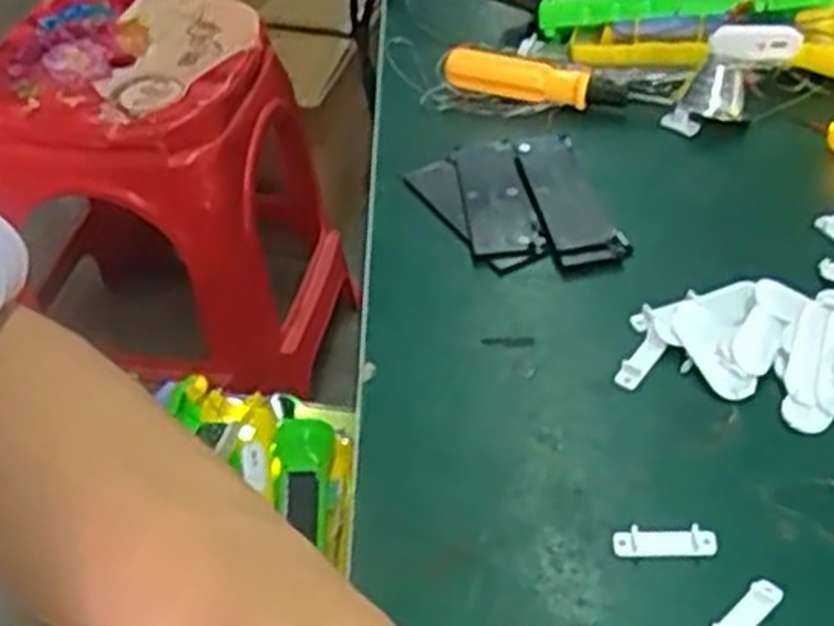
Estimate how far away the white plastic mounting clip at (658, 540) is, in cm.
38.5
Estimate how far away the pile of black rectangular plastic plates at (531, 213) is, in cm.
51.6
